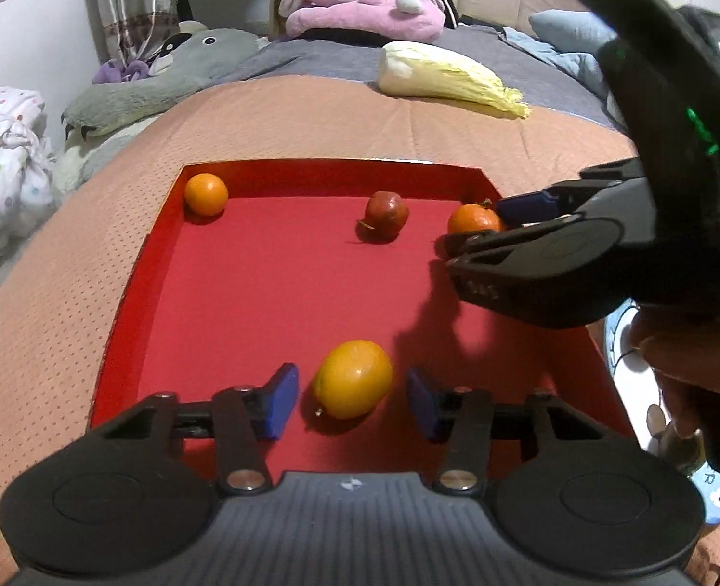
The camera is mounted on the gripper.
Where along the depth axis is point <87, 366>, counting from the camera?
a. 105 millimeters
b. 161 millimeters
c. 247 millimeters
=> b
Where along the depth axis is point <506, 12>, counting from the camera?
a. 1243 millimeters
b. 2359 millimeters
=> a
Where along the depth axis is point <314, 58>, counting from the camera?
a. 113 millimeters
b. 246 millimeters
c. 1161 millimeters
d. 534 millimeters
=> d
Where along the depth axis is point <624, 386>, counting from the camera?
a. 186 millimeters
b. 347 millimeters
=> a
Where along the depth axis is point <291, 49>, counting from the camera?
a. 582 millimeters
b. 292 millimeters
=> a
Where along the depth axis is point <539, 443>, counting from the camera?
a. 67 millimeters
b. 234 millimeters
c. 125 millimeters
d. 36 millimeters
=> a
